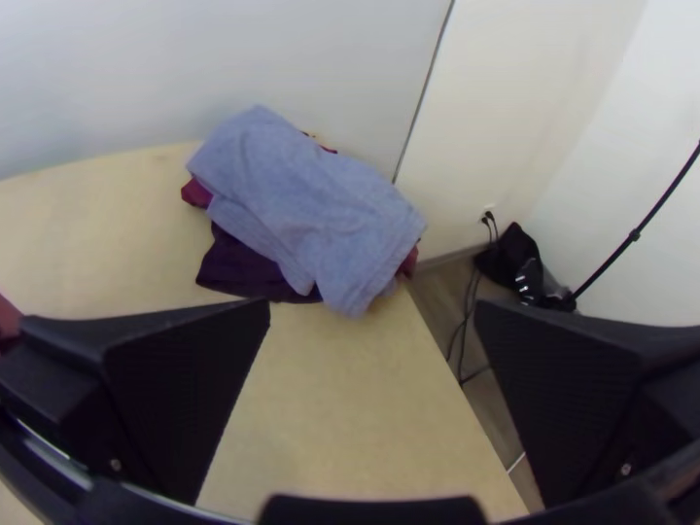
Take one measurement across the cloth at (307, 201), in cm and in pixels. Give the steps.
Physical size: about 14.9 cm
Edges: (263, 254), (346, 156)
Apparent size = sqrt((346 - 263)^2 + (254 - 156)^2) = 128 px
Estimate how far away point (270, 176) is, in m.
0.37
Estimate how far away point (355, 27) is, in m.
0.58
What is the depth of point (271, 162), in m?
0.38
